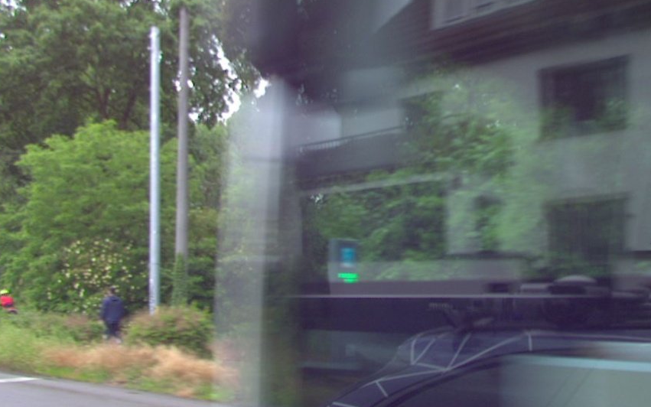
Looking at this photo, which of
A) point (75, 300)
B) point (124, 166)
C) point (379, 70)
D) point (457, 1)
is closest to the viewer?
point (379, 70)

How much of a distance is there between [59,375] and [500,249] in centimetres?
922

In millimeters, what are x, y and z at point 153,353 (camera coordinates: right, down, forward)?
(-3079, 2656, 13894)

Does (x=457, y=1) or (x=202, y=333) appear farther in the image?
(x=202, y=333)

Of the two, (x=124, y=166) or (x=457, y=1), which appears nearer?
(x=457, y=1)

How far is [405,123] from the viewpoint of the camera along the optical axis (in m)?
1.56

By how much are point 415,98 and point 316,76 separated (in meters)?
0.28

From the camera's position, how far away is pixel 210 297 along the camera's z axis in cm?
2774

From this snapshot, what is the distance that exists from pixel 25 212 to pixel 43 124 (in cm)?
566

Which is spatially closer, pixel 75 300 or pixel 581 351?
pixel 581 351

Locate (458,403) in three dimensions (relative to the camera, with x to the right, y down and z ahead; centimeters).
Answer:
(158, 230, 877)

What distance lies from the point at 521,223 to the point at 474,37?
13585 mm

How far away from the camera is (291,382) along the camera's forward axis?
434 inches

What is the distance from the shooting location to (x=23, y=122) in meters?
39.7

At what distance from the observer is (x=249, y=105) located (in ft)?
5.85

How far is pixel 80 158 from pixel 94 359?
14225 mm

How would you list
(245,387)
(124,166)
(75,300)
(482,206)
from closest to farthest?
(245,387)
(482,206)
(75,300)
(124,166)

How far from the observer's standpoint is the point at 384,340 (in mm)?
17046

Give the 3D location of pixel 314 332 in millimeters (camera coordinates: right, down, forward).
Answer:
(-273, 3263, 19644)

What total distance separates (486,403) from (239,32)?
25.0 feet

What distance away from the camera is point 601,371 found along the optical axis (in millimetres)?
11925

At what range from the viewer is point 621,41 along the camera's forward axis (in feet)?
4.10

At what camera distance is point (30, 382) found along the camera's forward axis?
599 inches
